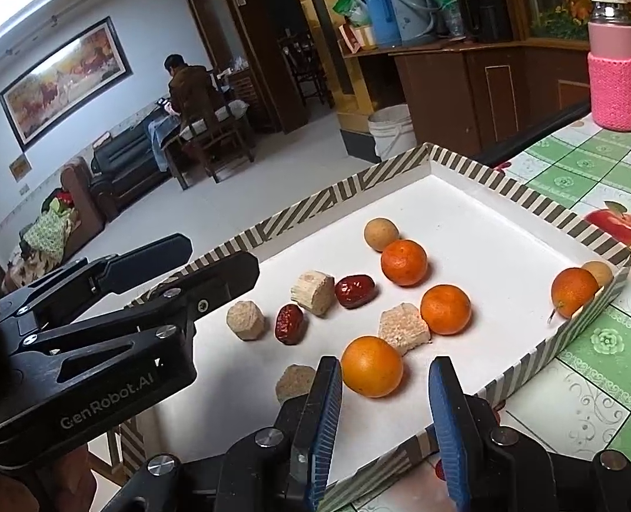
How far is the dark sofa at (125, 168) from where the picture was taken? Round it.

The camera is 4.0 m from the dark sofa at (125, 168).

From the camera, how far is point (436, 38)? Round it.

It's roughly 1.3 m from the lens.

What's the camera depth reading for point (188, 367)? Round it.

0.1 m or so.

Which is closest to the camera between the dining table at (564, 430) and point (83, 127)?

That's the dining table at (564, 430).

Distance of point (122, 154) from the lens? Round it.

4.0 m.

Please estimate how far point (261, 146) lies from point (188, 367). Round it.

Roughly 3.7 m in a straight line.

